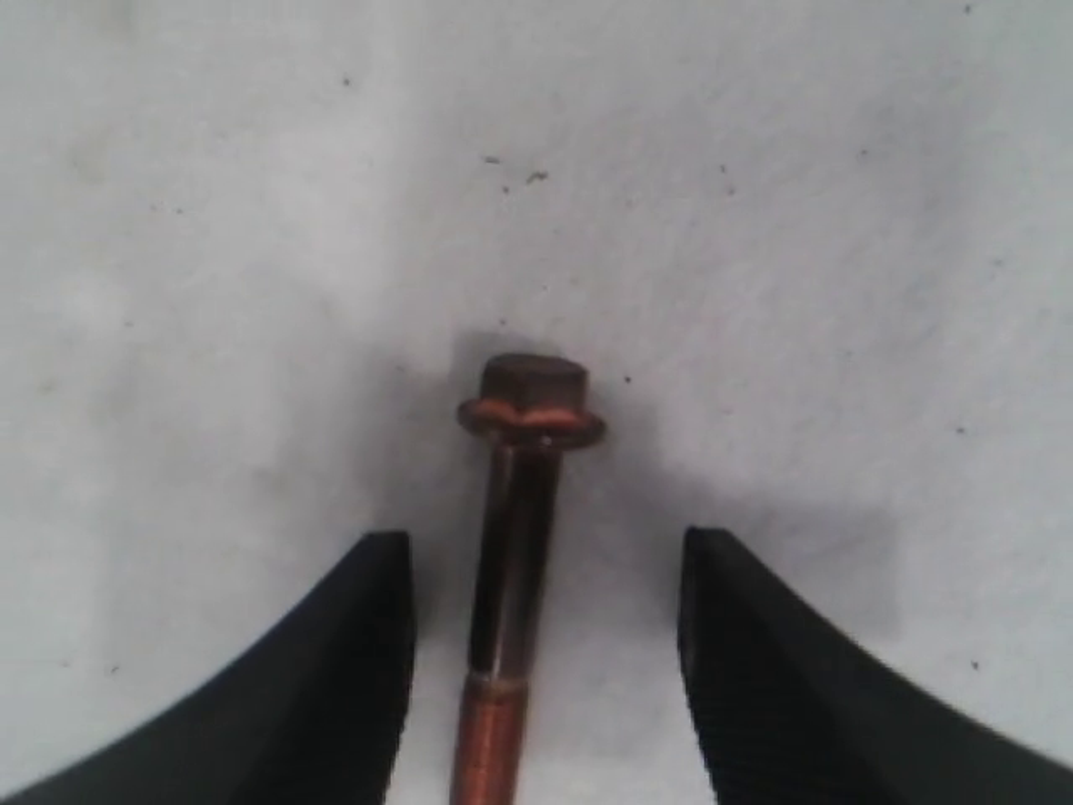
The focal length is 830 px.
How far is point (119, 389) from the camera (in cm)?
12.0
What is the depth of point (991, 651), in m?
0.132
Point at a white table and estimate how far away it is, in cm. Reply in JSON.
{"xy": [218, 220], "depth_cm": 11.8}
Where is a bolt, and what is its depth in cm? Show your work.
Location: (513, 555)
Opposite edges: (524, 736), (532, 354)
Size in the image = sqrt((532 - 524)^2 + (736 - 354)^2) = 382 px
Real size: about 5.7 cm
Depth = focal length * real size / size in the image = 830 * 5.7 / 382 = 12.4 cm
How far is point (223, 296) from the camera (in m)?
0.119
